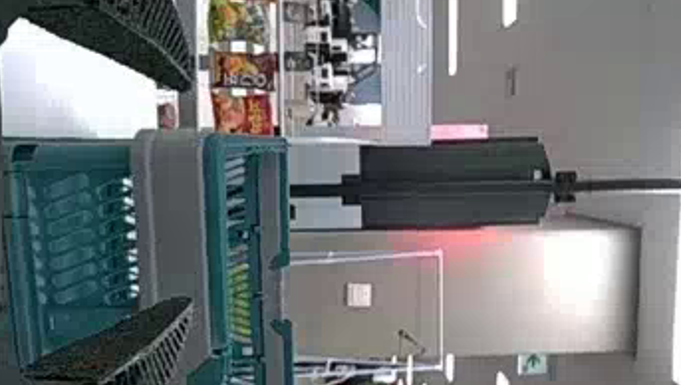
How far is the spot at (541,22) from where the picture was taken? The spot at (541,22) sits about 361.5 cm away.
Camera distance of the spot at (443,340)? The camera is 236.6 cm from the spot at (443,340).
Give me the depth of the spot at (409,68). 166.9 cm or so.
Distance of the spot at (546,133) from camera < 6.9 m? yes
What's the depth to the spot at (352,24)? It's 770.4 cm away.
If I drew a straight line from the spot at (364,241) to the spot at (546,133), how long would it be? It's about 203.0 cm.
